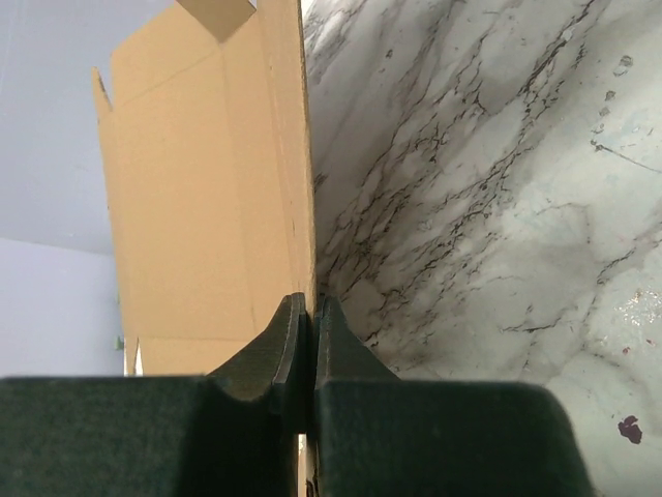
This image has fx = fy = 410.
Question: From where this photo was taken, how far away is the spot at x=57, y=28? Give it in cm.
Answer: Seen from the camera, the spot at x=57, y=28 lies at a depth of 49.7 centimetres.

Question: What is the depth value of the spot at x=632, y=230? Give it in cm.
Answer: Along the camera's viewing axis, the spot at x=632, y=230 is 16.9 centimetres out.

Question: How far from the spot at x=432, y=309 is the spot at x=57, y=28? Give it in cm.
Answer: Straight-line distance, the spot at x=57, y=28 to the spot at x=432, y=309: 57.0 centimetres.

